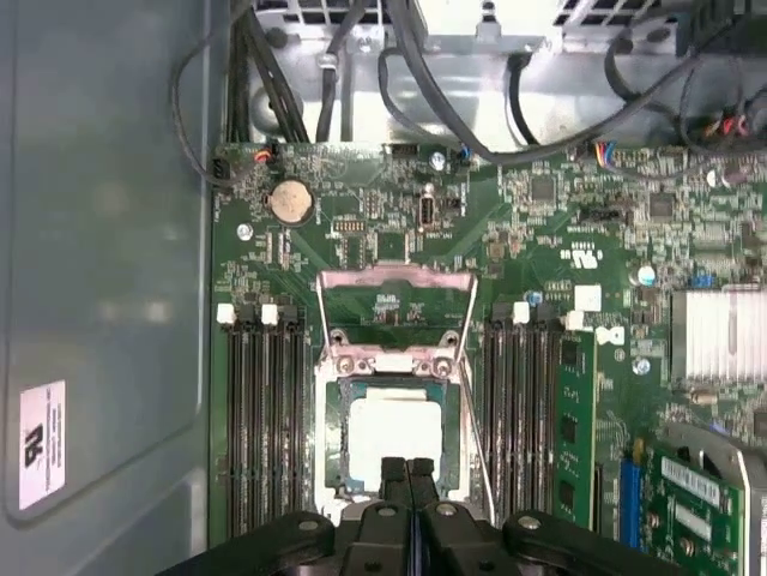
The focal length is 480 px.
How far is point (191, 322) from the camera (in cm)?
21.7
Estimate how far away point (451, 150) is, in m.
0.233
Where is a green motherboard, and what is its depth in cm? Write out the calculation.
Position in the image: (579, 267)
Endpoints: (211, 343), (702, 349)
Apparent size = sqrt((702 - 211)^2 + (349 - 343)^2) = 491 px
Actual size ≈ 23.3 cm
Distance = focal length * actual size / apparent size = 480 * 23.3 / 491 = 22.8 cm
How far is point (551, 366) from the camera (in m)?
0.226
